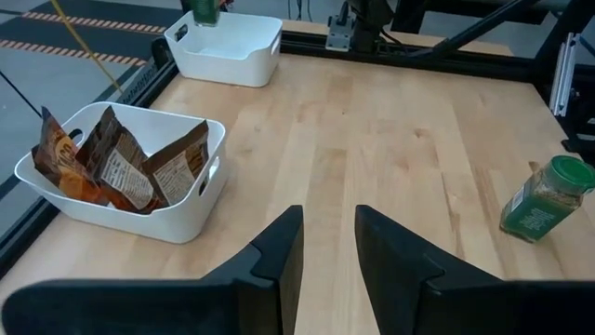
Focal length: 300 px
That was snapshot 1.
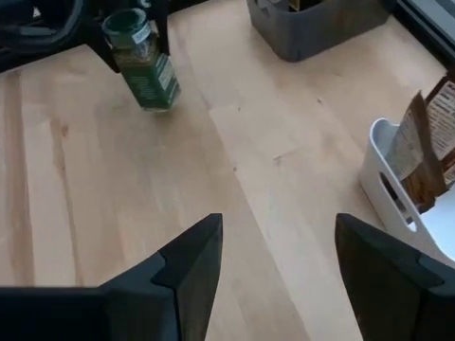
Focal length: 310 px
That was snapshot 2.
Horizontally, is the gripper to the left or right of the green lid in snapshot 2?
right
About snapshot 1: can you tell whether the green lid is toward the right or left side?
right
